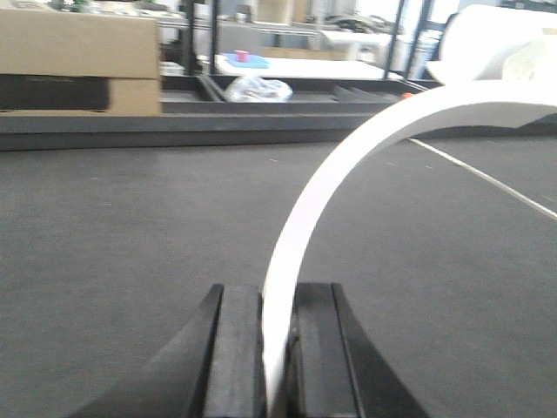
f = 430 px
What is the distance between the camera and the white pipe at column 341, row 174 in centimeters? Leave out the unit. 12.5
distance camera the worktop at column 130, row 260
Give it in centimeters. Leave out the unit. 62.7
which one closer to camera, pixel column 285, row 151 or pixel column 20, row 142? pixel column 20, row 142
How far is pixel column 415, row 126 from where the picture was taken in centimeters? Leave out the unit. 13.1
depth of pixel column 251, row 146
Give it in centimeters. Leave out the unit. 109.7
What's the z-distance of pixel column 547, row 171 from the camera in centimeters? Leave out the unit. 110.0
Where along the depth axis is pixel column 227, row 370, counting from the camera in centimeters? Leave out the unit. 8.4
